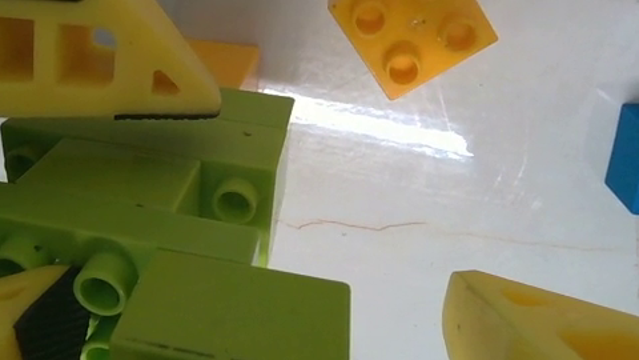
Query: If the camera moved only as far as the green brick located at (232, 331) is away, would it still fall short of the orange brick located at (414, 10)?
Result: yes
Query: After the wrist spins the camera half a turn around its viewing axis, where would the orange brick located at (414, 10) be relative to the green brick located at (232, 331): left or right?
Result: left
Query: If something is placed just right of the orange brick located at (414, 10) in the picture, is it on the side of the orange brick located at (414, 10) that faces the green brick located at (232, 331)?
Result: no
